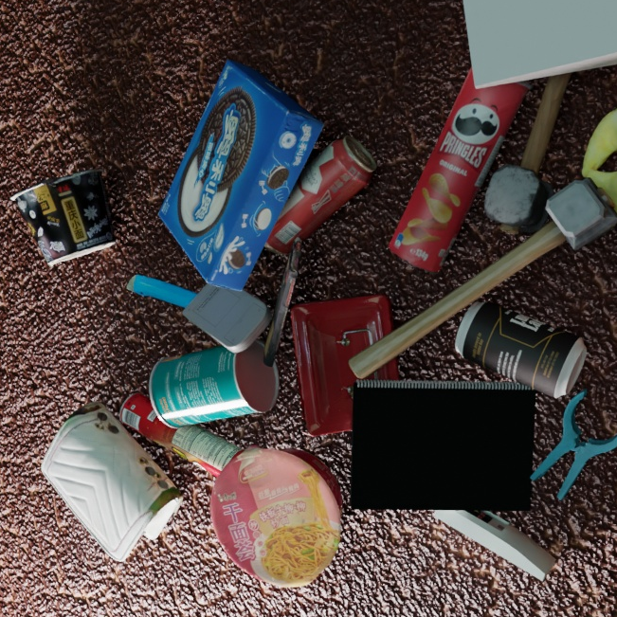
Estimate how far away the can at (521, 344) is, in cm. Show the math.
Endpoints: (460, 323), (580, 372)
True size ~ 14.4 cm
Size in the image = sqrt((580 - 460)**2 + (372 - 323)**2) = 130 px
Focal length ~ 870 px
Depth = focal length * true size / size in the image = 870 * 14.4 / 130 = 96.4 cm
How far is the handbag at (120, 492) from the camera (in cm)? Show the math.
Endpoints: (60, 426), (157, 537)
True size ~ 21.5 cm
Size in the image = sqrt((157 - 60)**2 + (537 - 426)**2) = 147 px
Depth = focal length * true size / size in the image = 870 * 21.5 / 147 = 127.2 cm
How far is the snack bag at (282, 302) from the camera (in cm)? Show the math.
Endpoints: (299, 239), (266, 364)
True size ~ 16.4 cm
Size in the image = sqrt((299 - 266)**2 + (364 - 239)**2) = 129 px
Depth = focal length * true size / size in the image = 870 * 16.4 / 129 = 110.6 cm
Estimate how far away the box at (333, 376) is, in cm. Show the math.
Endpoints: (340, 298), (339, 433)
True size ~ 16.5 cm
Size in the image = sqrt((340 - 339)**2 + (433 - 298)**2) = 135 px
Depth = focal length * true size / size in the image = 870 * 16.5 / 135 = 106.3 cm
